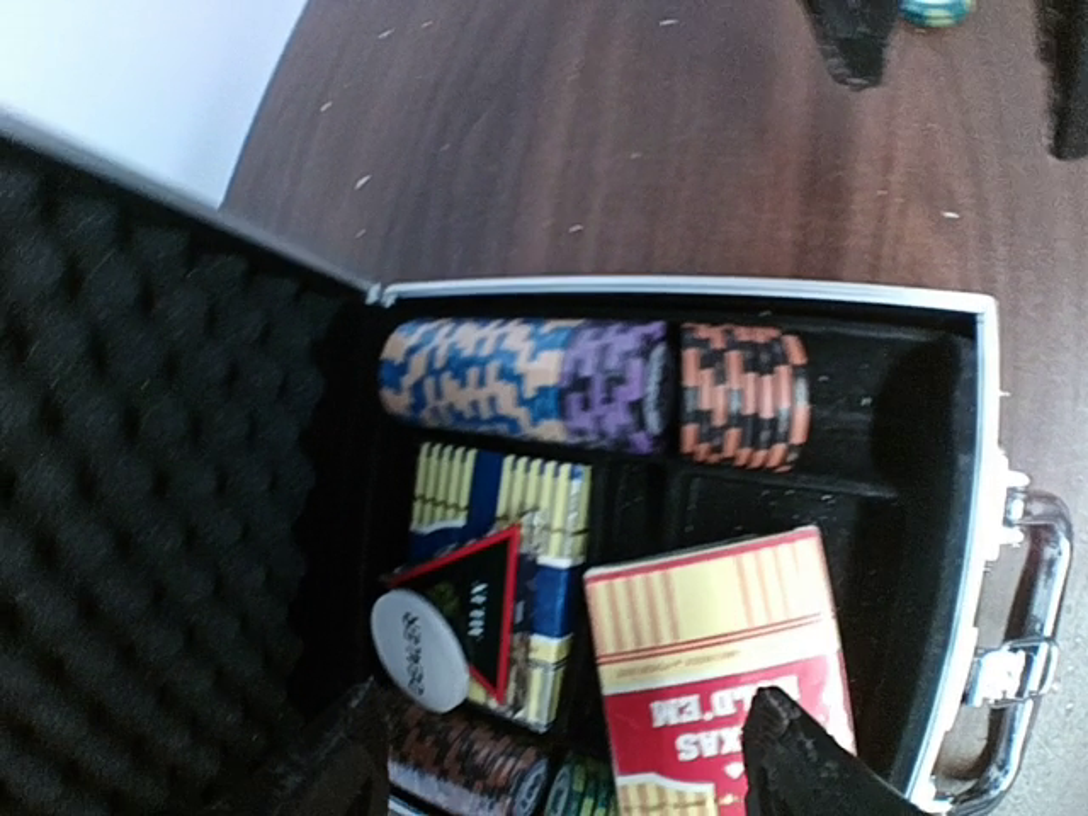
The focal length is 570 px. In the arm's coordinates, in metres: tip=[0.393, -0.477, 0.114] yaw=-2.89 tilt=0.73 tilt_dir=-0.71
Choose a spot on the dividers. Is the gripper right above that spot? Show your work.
Dividers: at (677, 504)
Where the gripper would land: (662, 652)
Error right in the picture ≈ -0.002 m
Error up in the picture ≈ 0.041 m
Picture right, in the arm's axes = (cos(yaw), sin(yaw)) = (cos(-2.89), sin(-2.89)) = (-0.969, -0.249)
Picture up, in the arm's axes = (-sin(yaw), cos(yaw)) = (0.249, -0.969)
Move = error right * picture right + error up * picture up = -0.002 * (-0.969, -0.249) + 0.041 * (0.249, -0.969) = (0.012, -0.039) m
Goal = tip + move = (0.393, -0.477) + (0.012, -0.039) = (0.405, -0.516) m
Distance to move = sqrt(0.012^2 + (-0.039)^2) = 0.041 m
Lined up (within 0.02 m)? 0.041 >= 0.02, so no
